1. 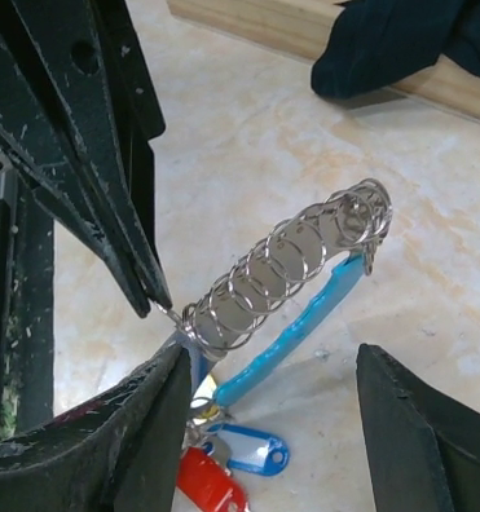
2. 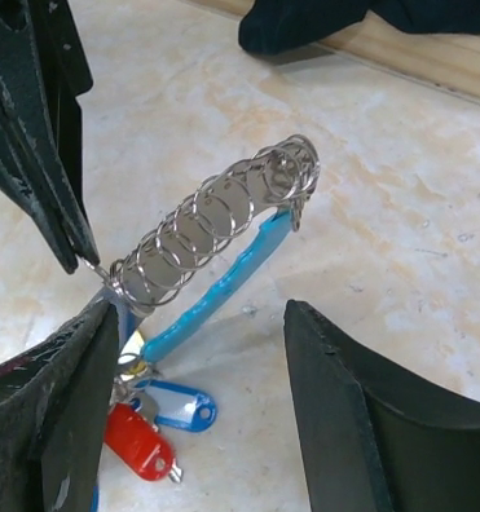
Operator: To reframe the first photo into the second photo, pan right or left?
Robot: Right
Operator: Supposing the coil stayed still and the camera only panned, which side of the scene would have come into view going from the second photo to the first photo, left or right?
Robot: Left
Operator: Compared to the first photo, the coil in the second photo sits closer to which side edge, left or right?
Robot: Left
